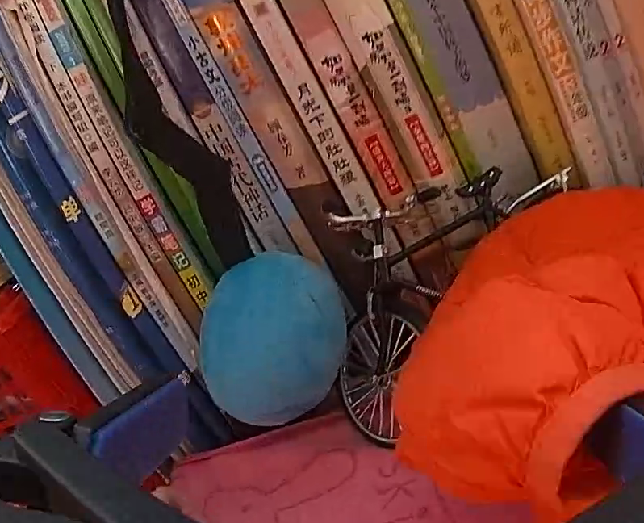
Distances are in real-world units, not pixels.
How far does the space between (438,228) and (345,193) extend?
4.7 centimetres

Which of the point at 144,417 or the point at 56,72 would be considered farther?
the point at 56,72

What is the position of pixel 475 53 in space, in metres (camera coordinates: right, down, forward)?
(0.072, -0.100, 0.270)

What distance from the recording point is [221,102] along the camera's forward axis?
26.0cm

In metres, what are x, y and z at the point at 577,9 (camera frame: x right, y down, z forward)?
(0.115, -0.116, 0.241)

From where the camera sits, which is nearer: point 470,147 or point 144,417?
point 144,417

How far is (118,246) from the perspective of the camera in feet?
0.879

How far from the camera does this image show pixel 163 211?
10.76 inches

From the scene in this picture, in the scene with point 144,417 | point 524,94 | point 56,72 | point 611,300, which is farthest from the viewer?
point 524,94

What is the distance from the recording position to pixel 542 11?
247 millimetres

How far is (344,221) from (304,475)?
12.0 cm

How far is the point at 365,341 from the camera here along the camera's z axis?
0.275 metres

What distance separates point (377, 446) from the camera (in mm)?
268

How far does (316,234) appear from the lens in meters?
0.284

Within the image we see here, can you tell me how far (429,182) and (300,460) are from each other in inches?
5.80

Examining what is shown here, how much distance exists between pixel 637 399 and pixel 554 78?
0.195m

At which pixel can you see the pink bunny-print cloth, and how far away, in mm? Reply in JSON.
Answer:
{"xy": [324, 487], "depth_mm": 260}

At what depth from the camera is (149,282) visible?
0.273 m
